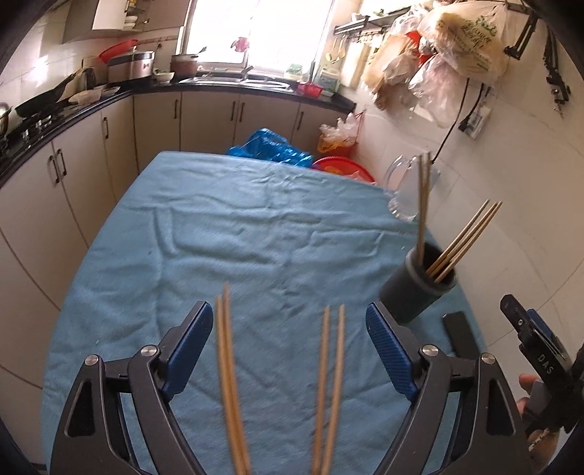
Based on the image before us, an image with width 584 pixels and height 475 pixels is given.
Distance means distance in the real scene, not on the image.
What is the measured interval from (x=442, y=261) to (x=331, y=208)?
250mm

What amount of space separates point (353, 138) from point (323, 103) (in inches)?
12.42

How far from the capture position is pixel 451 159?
0.540 m

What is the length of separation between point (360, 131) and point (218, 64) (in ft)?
4.274

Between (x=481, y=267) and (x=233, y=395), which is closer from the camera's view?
(x=233, y=395)

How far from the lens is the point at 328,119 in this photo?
49.30 inches

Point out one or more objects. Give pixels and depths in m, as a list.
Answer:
- dark round holder (419, 288): 0.242 m
- blue cloth (219, 237): 0.324 m

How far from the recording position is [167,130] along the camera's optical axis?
45.69 inches

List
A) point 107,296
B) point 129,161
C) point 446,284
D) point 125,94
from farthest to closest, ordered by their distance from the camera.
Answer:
point 129,161 → point 125,94 → point 446,284 → point 107,296

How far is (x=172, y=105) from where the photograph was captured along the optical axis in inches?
41.20

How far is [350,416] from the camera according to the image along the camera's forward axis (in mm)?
186

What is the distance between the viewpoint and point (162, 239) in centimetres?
29.2

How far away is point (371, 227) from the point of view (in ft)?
1.438

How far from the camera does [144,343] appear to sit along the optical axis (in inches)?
7.43

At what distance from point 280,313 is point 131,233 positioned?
253 mm

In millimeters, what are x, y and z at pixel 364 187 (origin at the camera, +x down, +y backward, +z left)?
(-151, -567, -199)

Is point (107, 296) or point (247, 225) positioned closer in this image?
point (107, 296)

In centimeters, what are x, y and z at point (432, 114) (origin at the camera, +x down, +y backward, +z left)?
(-40.0, -50.6, -44.2)
